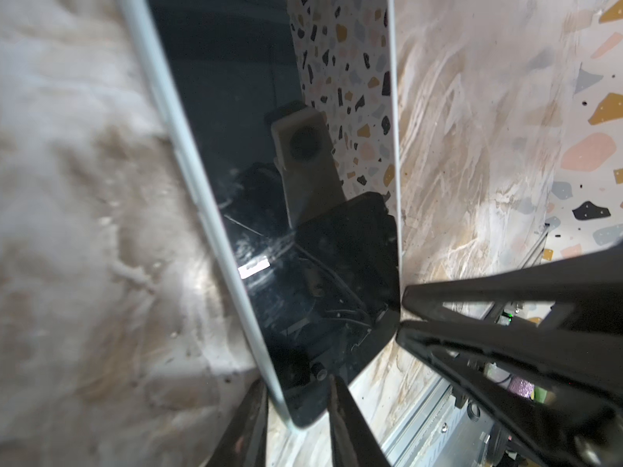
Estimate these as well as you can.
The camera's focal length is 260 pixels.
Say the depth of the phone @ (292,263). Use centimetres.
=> Approximately 8.6 cm
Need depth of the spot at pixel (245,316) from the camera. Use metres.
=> Approximately 0.080 m
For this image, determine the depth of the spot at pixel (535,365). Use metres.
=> Approximately 0.089 m
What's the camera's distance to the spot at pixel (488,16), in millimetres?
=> Approximately 163 mm
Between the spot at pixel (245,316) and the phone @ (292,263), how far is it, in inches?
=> Approximately 0.8 in
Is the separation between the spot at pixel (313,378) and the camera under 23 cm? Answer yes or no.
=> Yes
